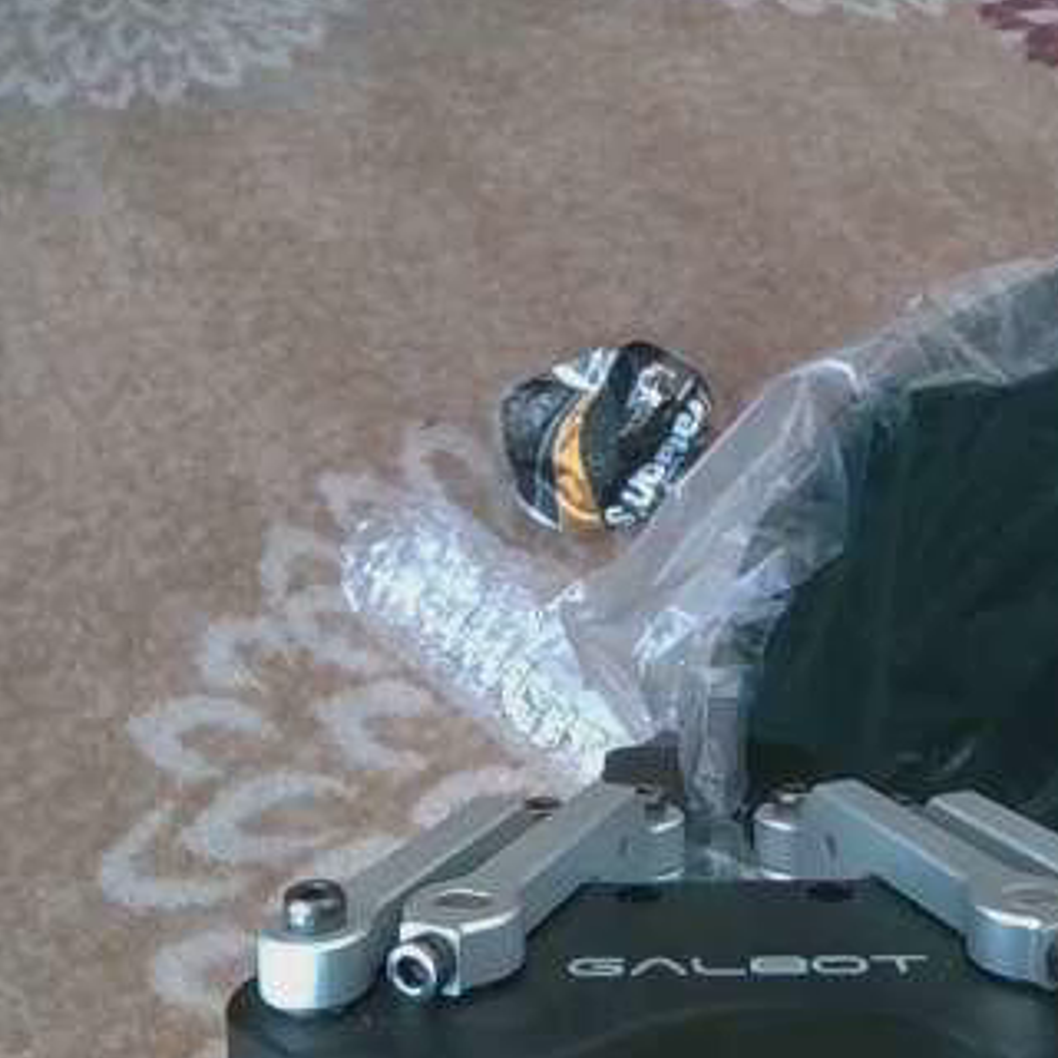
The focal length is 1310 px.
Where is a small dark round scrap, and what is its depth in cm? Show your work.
Pixel: (606, 431)
Endpoints: (503, 458), (708, 421)
Size in pixels = √((708 - 503)² + (458 - 421)²) = 208 px
True size ≈ 9.4 cm
Distance from the camera = focal length · true size / size in pixels = 1310 · 9.4 / 208 = 59.2 cm
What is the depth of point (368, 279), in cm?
68.6
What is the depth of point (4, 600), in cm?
55.1
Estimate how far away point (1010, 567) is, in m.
0.23
